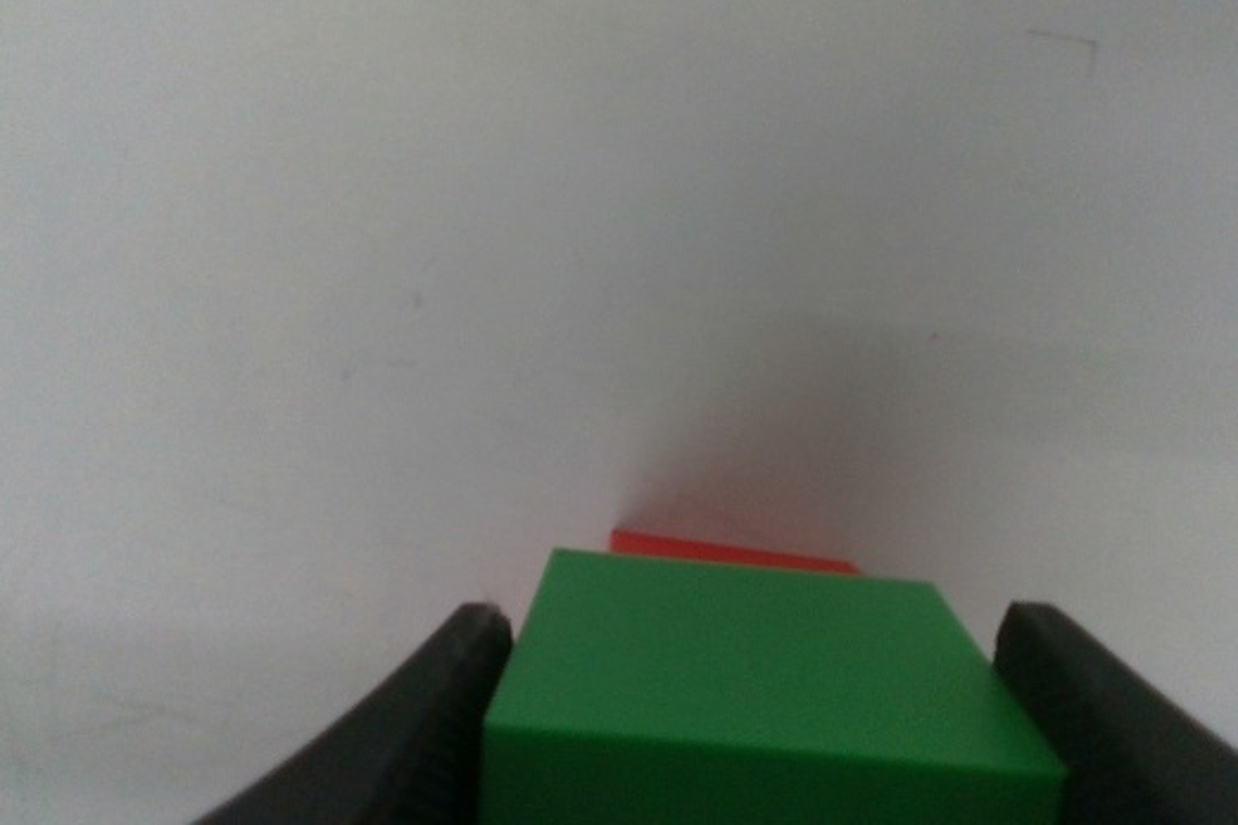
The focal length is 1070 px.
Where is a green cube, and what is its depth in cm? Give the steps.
Position in the image: (730, 695)
Edge pixels: (500, 688), (1003, 688)
Span in pixels = 1003 - 500 = 503 px
Real span ≈ 5.2 cm
Distance = focal length × real span / span in pixels = 1070 × 5.2 / 503 = 11.1 cm
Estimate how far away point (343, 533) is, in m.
0.21
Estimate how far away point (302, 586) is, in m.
0.21
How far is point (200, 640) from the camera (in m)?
0.21
